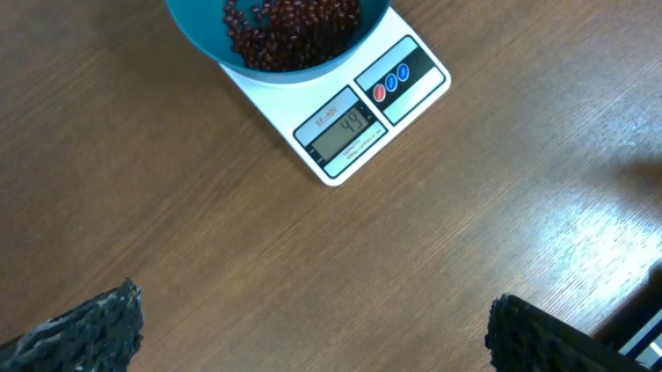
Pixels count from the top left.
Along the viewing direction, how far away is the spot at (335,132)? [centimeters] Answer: Around 33.4 centimeters.
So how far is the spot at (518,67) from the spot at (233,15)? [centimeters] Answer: ~27.0 centimeters
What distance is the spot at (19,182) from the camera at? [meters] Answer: 0.344 meters from the camera.
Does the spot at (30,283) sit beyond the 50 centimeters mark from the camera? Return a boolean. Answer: False
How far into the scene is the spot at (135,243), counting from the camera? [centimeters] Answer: It's roughly 34.0 centimeters from the lens.
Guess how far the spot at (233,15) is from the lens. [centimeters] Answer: The camera is 31.9 centimeters from the spot at (233,15).
